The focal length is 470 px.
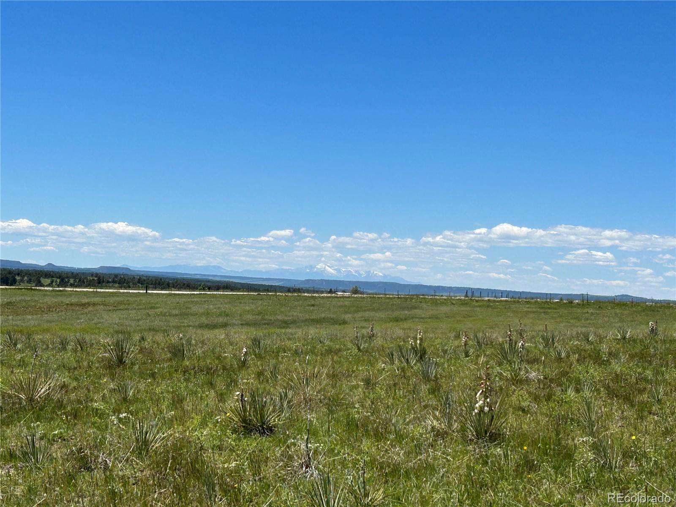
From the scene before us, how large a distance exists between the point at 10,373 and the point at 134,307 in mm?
45911

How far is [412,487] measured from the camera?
499 centimetres

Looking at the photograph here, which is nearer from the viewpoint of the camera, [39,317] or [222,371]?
[222,371]

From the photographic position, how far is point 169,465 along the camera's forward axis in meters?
5.56

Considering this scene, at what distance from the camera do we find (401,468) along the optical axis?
549 centimetres

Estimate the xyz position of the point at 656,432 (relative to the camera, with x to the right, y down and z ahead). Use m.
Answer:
(4.40, 2.48, 6.44)

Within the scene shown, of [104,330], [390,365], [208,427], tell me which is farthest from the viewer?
[104,330]

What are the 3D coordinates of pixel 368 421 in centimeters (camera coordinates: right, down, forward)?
(47, 260, 720)

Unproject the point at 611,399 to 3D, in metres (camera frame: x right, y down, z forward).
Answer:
(4.94, 2.63, 8.42)

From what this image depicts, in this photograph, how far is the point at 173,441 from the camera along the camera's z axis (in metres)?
6.32

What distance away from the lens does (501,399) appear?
22.7 ft

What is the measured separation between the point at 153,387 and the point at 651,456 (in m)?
8.95

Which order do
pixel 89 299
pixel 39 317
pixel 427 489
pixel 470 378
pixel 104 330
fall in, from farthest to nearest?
pixel 89 299 > pixel 39 317 > pixel 104 330 > pixel 470 378 > pixel 427 489

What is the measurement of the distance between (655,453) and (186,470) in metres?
5.60

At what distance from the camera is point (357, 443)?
6.31 metres

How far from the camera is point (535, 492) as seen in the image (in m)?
4.78

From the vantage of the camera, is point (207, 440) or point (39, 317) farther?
point (39, 317)

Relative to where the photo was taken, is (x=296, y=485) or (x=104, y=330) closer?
(x=296, y=485)

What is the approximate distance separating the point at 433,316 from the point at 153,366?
39.0 meters

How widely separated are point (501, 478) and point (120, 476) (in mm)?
4344

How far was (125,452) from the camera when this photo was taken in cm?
598

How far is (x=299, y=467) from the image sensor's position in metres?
5.47

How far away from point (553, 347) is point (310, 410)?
32.9 ft
